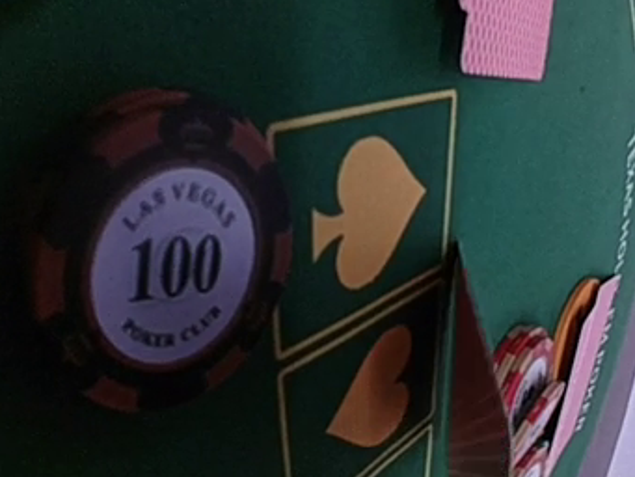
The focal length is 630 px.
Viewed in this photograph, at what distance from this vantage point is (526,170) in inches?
6.76

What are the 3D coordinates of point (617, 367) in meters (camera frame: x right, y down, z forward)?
(0.184, 0.081, 0.354)

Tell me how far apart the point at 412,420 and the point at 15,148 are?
0.12 m

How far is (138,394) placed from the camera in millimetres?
79

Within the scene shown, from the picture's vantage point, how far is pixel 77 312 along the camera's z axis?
2.71 inches

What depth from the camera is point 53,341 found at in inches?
2.69

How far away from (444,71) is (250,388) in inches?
2.94

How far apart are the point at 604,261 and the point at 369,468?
0.17m

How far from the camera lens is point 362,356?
0.435ft

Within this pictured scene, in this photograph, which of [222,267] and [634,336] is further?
[634,336]

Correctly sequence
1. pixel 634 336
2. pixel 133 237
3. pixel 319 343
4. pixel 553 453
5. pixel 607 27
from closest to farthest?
pixel 133 237, pixel 319 343, pixel 607 27, pixel 553 453, pixel 634 336

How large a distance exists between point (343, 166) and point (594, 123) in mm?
137

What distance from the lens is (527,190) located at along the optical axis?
0.18 m

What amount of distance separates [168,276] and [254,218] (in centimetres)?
1.5

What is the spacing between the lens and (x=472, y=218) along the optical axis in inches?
6.10

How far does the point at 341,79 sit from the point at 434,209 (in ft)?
0.15

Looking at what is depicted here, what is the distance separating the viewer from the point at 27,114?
0.07m

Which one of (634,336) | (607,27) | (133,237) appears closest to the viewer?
(133,237)

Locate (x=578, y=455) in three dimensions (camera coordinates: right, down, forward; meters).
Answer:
(0.148, 0.127, 0.329)

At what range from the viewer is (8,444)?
0.248ft

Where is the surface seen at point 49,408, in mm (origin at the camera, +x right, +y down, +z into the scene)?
(-37, 23, 79)

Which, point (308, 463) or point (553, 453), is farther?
point (553, 453)
